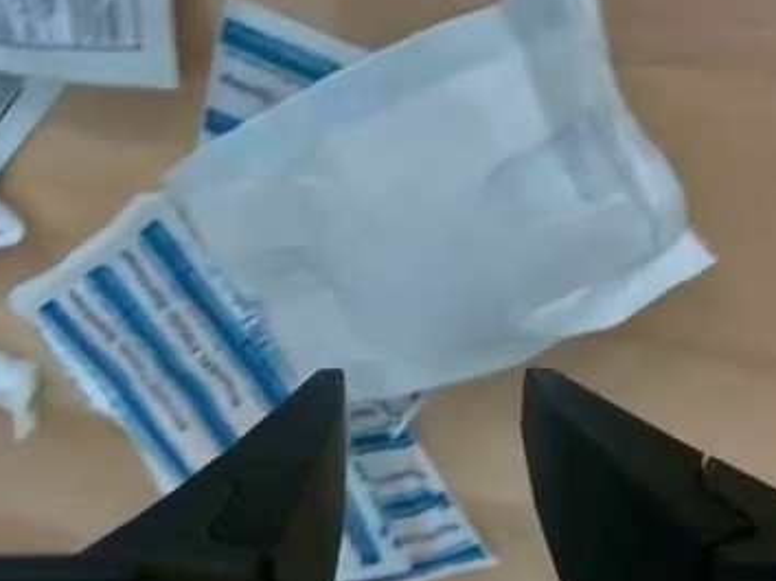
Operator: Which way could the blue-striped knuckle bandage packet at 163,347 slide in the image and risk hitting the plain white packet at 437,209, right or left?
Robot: right
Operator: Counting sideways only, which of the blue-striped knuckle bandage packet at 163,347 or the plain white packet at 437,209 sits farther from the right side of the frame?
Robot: the blue-striped knuckle bandage packet
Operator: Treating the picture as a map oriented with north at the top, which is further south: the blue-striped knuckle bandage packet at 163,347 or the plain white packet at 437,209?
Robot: the blue-striped knuckle bandage packet
